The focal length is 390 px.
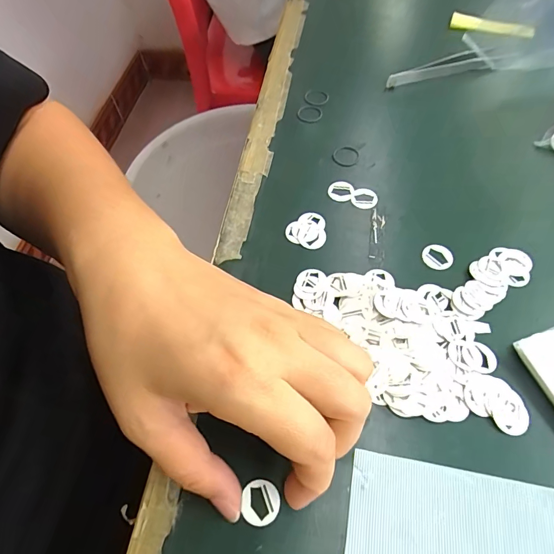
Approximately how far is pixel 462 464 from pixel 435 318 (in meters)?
0.075

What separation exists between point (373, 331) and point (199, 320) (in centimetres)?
10.4

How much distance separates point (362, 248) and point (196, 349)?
14.3 centimetres

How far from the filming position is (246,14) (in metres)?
0.768

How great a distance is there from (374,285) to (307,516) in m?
0.126

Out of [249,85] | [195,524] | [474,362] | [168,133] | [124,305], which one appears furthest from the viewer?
[249,85]

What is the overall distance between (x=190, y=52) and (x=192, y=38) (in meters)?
0.029

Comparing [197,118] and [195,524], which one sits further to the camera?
[197,118]

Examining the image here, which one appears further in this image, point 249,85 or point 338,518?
point 249,85

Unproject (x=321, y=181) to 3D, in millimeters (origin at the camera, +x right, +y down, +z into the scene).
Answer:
(33, -70, 282)

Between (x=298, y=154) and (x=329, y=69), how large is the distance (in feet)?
1.078

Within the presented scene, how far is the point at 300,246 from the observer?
0.830 ft

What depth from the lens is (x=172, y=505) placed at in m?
0.181

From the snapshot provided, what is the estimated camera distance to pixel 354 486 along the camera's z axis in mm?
181

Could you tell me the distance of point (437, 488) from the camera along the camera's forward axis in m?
0.180

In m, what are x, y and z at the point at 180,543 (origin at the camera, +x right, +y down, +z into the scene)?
(-0.043, 0.119, 0.173)

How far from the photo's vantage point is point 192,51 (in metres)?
0.790

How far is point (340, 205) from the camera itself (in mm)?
273

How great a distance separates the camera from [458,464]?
0.605ft

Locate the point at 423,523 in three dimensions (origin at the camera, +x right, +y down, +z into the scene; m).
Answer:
(0.065, 0.110, 0.173)

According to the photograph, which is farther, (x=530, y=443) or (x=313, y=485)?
(x=530, y=443)

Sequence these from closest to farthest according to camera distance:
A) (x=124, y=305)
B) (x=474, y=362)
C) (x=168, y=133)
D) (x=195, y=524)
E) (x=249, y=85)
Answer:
(x=124, y=305) < (x=195, y=524) < (x=474, y=362) < (x=168, y=133) < (x=249, y=85)

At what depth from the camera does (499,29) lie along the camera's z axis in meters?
0.374
